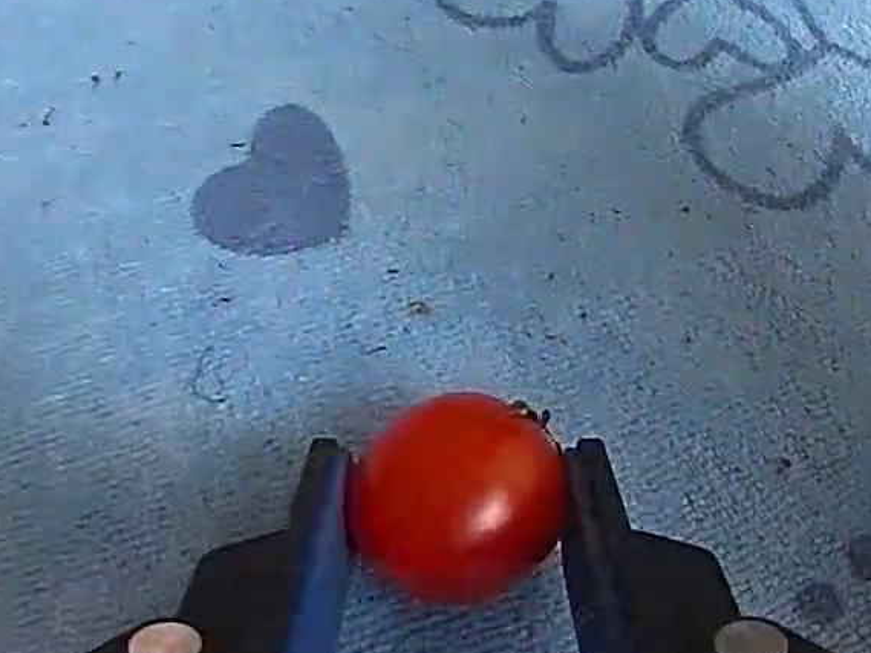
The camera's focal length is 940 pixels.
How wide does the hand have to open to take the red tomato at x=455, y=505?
The width of the red tomato at x=455, y=505 is 25 mm.
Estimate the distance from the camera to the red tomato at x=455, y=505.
The red tomato at x=455, y=505 lies at roughly 106 mm from the camera.
